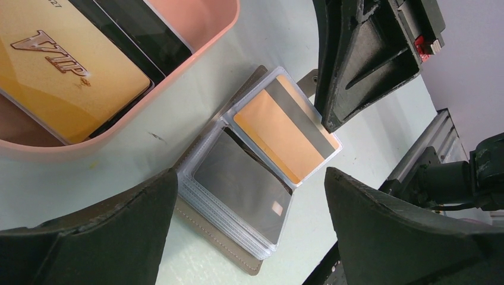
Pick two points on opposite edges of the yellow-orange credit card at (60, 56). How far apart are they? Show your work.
Physical size ≈ 5.6 cm
Endpoints: (16, 104), (92, 24)
Size in pixels = √((92 - 16)² + (104 - 24)²) = 110 px
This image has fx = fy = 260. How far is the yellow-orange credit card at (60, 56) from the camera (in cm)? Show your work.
Distance from the camera = focal length · physical size / size in pixels = 260 · 5.6 / 110 = 13.2 cm
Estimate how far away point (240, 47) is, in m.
0.25
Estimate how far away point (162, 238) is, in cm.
12.4
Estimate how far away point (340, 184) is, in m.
0.12
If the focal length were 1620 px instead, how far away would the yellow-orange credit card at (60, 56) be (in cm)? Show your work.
Distance from the camera = focal length · physical size / size in pixels = 1620 · 5.6 / 110 = 82.5 cm
